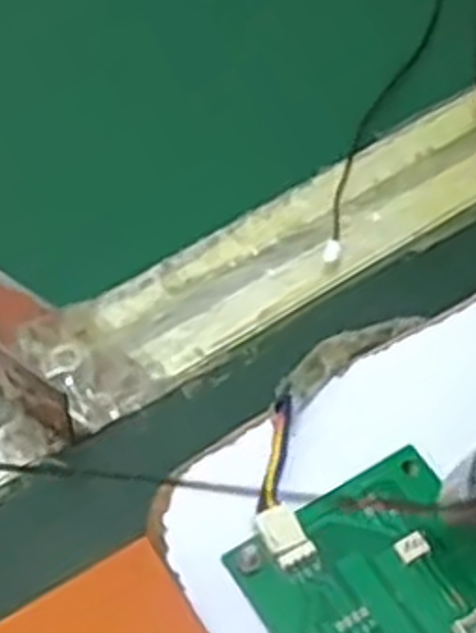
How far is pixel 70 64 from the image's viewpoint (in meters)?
0.576

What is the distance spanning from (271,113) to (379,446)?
27.6cm

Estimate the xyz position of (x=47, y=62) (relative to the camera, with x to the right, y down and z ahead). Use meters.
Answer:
(-0.093, -0.125, 0.575)

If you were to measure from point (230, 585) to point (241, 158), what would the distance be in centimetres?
30.8

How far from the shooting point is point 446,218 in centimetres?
41.1

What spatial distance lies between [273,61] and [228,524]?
0.307 meters

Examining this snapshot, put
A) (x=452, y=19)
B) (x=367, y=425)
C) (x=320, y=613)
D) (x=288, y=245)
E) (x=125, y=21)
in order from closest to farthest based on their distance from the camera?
1. (x=320, y=613)
2. (x=367, y=425)
3. (x=288, y=245)
4. (x=452, y=19)
5. (x=125, y=21)

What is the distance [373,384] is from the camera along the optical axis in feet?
1.152

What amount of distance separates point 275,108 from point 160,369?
237 mm

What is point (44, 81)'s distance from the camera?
576 mm

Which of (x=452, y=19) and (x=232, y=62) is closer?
(x=452, y=19)

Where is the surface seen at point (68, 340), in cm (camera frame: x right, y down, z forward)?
(-5.4, 0.8, 37.2)

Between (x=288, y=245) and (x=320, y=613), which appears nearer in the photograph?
(x=320, y=613)

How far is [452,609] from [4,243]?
340mm

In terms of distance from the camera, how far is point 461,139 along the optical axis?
1.399ft

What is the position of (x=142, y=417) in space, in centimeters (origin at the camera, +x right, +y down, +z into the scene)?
(-3.0, 3.2, 36.6)

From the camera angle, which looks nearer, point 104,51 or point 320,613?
point 320,613

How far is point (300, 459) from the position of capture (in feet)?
1.090

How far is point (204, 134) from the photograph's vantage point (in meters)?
0.582

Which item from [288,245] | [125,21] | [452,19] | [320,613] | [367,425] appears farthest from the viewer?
[125,21]

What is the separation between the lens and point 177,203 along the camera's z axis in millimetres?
587

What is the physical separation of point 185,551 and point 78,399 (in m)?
0.067

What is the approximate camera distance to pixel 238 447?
0.339m
